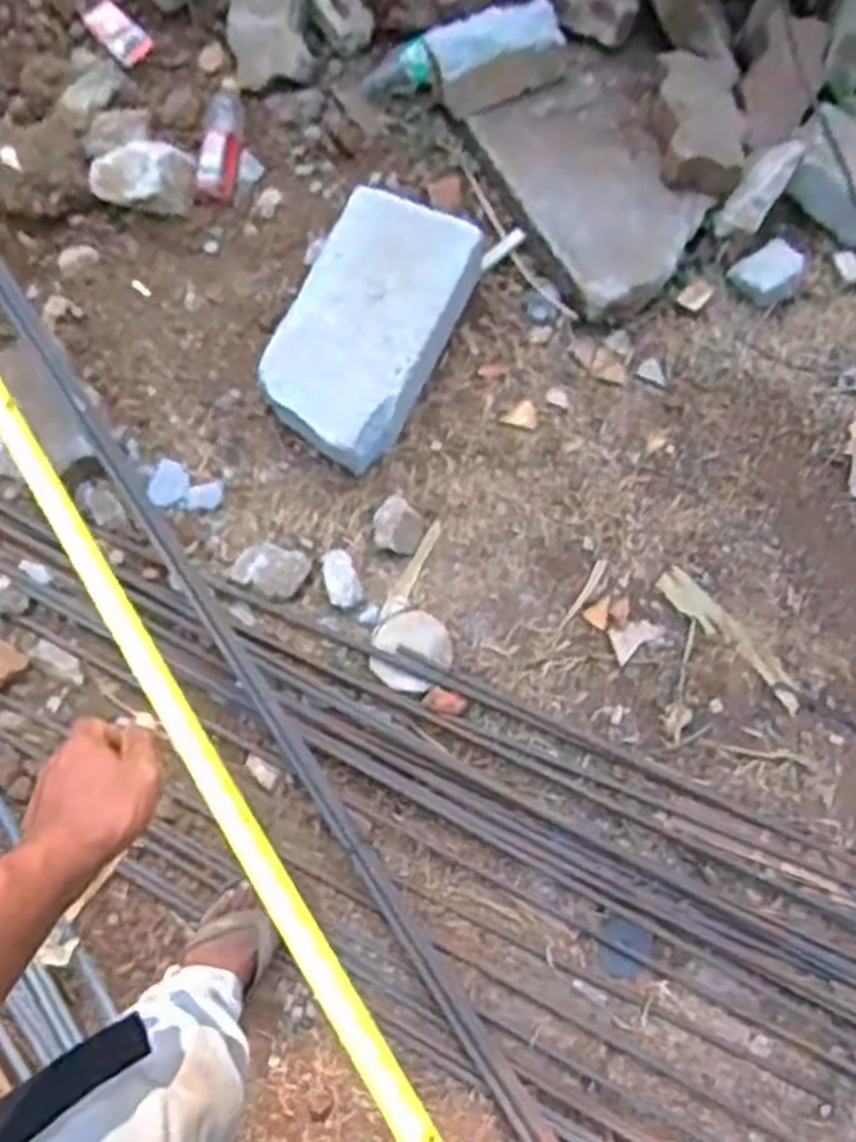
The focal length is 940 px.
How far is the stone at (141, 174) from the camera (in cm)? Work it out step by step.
Endpoints: (88, 178), (193, 178)
Real size ≈ 15.8 cm
Apparent size = 193 − 88 = 105 px
Depth = focal length × real size ÷ apparent size = 940 × 15.8 ÷ 105 = 141.4 cm
